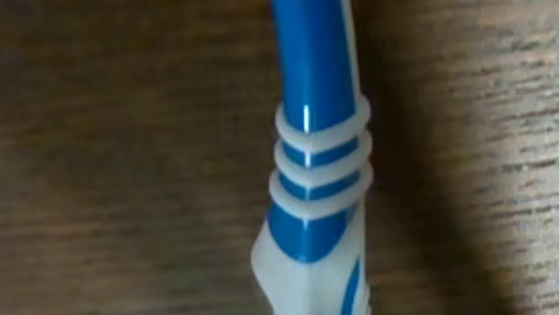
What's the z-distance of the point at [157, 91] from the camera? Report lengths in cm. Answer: 7.0
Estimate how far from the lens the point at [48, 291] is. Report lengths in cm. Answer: 8.8
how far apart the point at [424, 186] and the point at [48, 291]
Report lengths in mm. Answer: 49
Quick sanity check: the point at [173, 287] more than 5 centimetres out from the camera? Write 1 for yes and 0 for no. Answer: 1
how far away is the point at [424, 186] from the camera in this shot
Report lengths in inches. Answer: 2.8
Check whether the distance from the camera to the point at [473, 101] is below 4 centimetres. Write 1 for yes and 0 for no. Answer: 0
